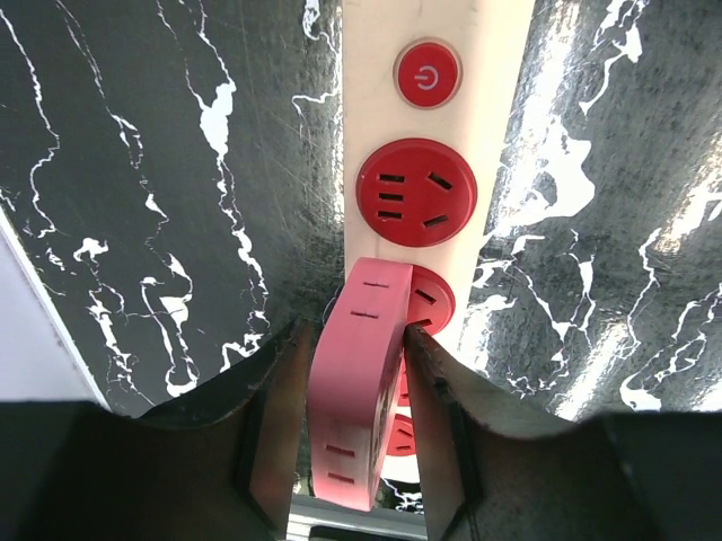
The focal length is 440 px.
**Question:** What's the fingertip-to-target distance if the target is the round red power button seen at (428, 74)? No need to be exact. Answer in a sentence.
**Answer:** I estimate 82 millimeters.

**Question:** How far from the camera would you say the plug seen at (359, 389) is? No need to be exact. Answer in a sentence.
**Answer:** It's roughly 108 millimeters from the lens.

